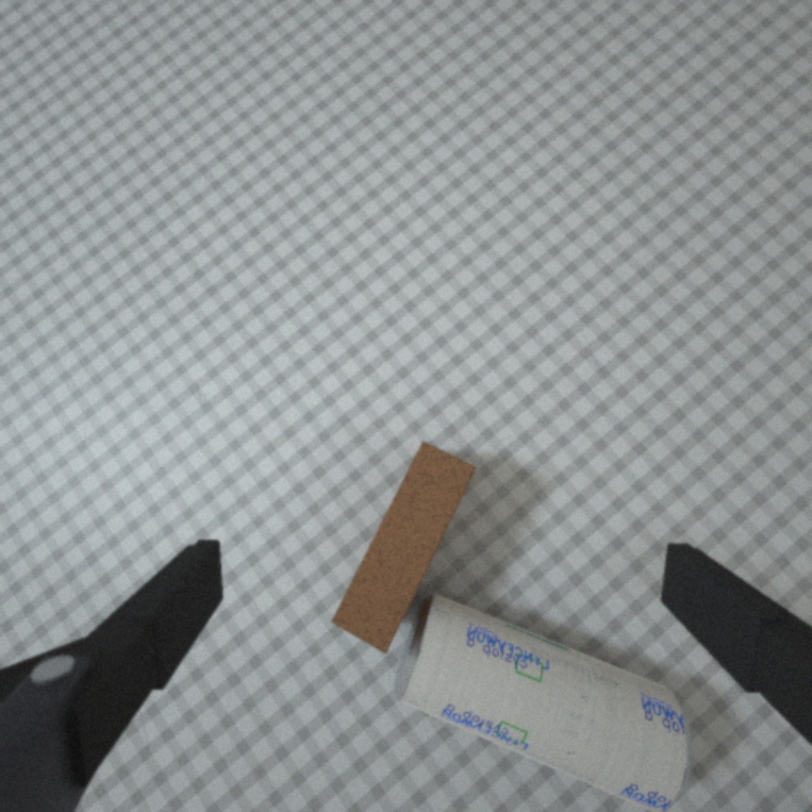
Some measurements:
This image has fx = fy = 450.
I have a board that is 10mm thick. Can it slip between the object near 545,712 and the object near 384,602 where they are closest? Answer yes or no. no
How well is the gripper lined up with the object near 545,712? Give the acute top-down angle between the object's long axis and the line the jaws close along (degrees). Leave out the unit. 20
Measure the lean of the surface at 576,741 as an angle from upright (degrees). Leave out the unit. 82
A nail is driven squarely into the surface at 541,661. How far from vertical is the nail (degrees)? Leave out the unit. 50
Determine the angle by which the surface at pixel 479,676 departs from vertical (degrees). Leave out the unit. 77
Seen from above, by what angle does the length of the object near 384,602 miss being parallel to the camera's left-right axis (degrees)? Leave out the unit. 63
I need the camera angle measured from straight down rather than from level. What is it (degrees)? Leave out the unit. 10
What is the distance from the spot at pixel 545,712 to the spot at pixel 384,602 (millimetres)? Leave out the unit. 87
